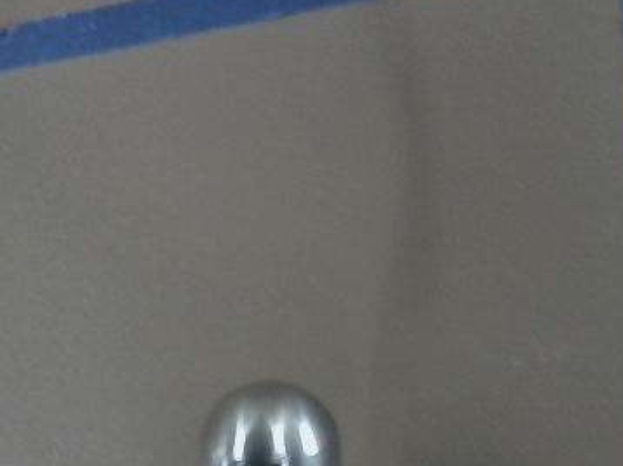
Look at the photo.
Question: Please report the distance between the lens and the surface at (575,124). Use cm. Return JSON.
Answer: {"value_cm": 16.8}

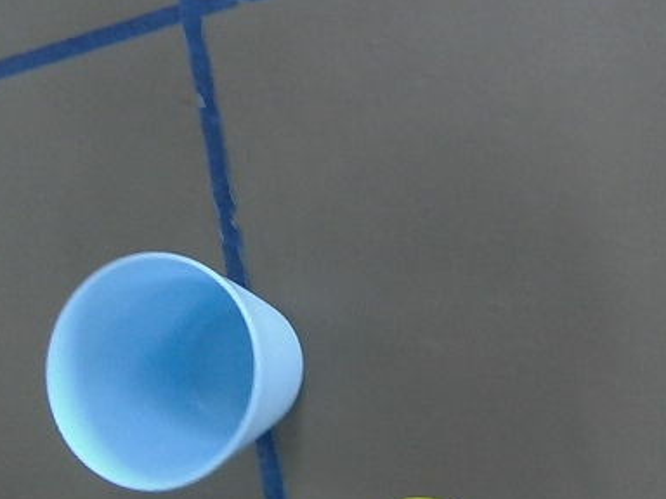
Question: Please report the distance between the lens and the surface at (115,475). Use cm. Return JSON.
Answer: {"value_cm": 27.4}

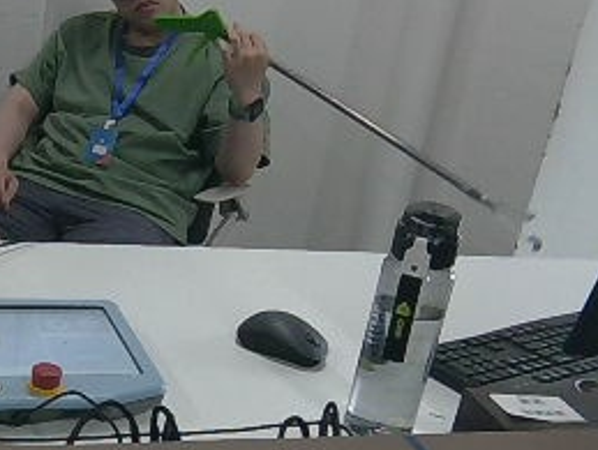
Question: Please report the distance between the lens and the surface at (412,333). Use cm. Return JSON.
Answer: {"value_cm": 104.6}

